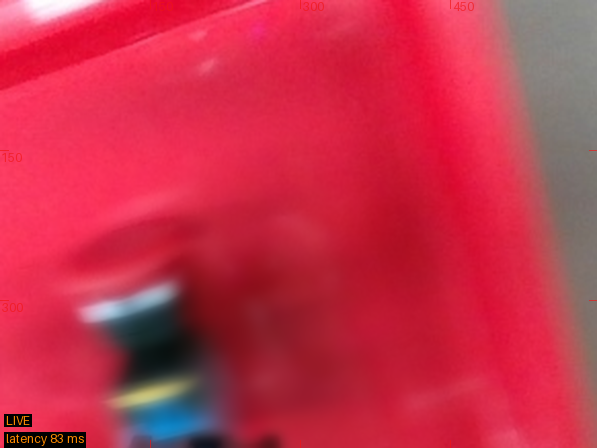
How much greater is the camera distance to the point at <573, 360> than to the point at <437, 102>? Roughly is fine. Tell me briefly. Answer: Roughly 2 inches farther from the camera.
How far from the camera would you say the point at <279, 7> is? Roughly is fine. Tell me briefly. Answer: Roughly 9 inches.
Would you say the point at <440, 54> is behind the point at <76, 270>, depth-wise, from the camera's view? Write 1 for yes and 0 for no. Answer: 0
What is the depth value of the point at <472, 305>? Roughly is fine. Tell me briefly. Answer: 11 inches, roughly.
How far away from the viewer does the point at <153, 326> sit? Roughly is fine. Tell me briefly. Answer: Depth: 10 inches.
